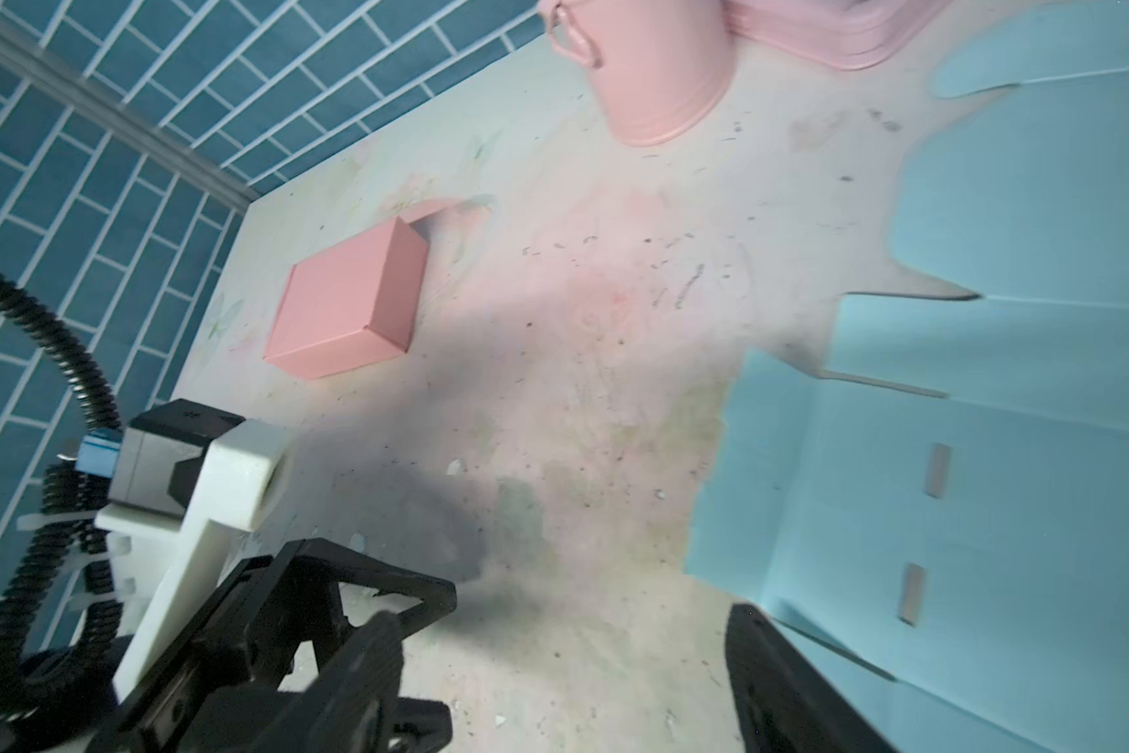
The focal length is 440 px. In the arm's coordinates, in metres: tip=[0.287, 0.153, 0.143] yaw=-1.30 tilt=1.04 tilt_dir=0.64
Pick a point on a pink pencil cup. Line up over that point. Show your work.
Pink pencil cup: pixel (640, 22)
Where the gripper would land: (715, 622)
Gap right in the picture: about 0.027 m (as if seen from straight overhead; perspective puts the point's pixel left of the landing spot)
Gap up in the picture: about 0.275 m
Picture right, in the arm's axes = (cos(yaw), sin(yaw)) = (cos(-1.30), sin(-1.30)) = (0.267, -0.964)
Picture up, in the arm's axes = (-sin(yaw), cos(yaw)) = (0.964, 0.267)
Move = gap right * picture right + gap up * picture up = 0.027 * (0.267, -0.964) + 0.275 * (0.964, 0.267) = (0.272, 0.047) m
Target = tip + move = (0.287, 0.153) + (0.272, 0.047) = (0.559, 0.200) m
Length of the move = sqrt(0.272^2 + 0.047^2) = 0.276 m
Lined up before moving (within 0.02 m)? 0.276 >= 0.02, so no
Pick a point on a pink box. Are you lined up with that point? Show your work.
Pink box: pixel (351, 294)
Where the gripper would land: (715, 622)
Gap right in the picture: about -0.254 m
Gap up in the picture: about 0.234 m
Picture right, in the arm's axes = (cos(yaw), sin(yaw)) = (cos(-1.30), sin(-1.30)) = (0.267, -0.964)
Picture up, in the arm's axes = (-sin(yaw), cos(yaw)) = (0.964, 0.267)
Move = gap right * picture right + gap up * picture up = -0.254 * (0.267, -0.964) + 0.234 * (0.964, 0.267) = (0.158, 0.307) m
Target = tip + move = (0.287, 0.153) + (0.158, 0.307) = (0.445, 0.460) m
Length of the move = sqrt(0.158^2 + 0.307^2) = 0.345 m
Lined up (within 0.02 m)? 0.345 >= 0.02, so no
